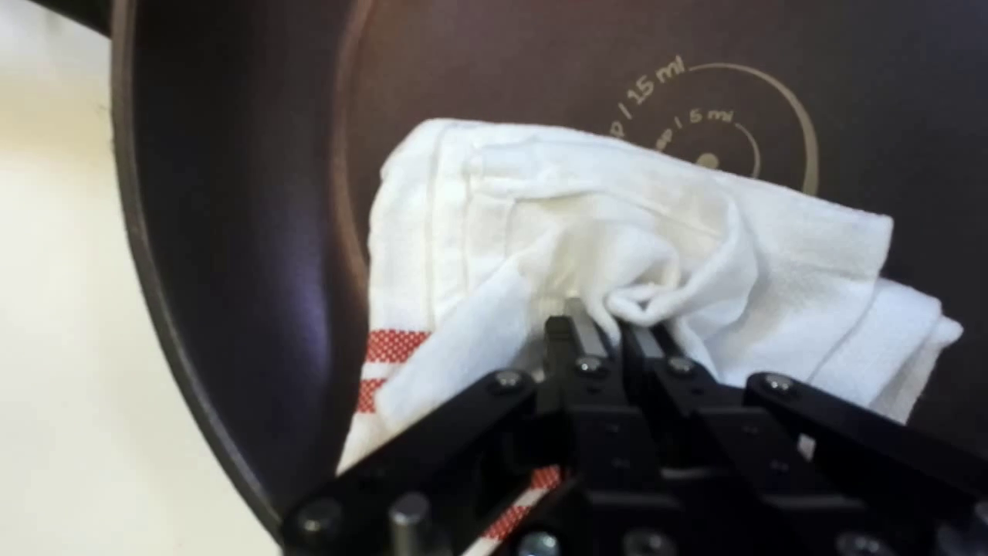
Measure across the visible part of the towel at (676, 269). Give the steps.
Real span ≈ 13.6 cm
Edge pixels: (370, 297), (886, 251)
Span in the image = √((886 − 370)² + (297 − 251)²) = 518 px
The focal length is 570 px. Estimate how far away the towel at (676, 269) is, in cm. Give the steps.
Distance = focal length × real span ÷ span in the image = 570 × 13.6 ÷ 518 = 15.0 cm
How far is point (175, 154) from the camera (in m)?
0.17
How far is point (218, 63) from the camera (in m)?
0.17
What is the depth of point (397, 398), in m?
0.14
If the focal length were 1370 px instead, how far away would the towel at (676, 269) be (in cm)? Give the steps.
Distance = focal length × real span ÷ span in the image = 1370 × 13.6 ÷ 518 = 36.0 cm
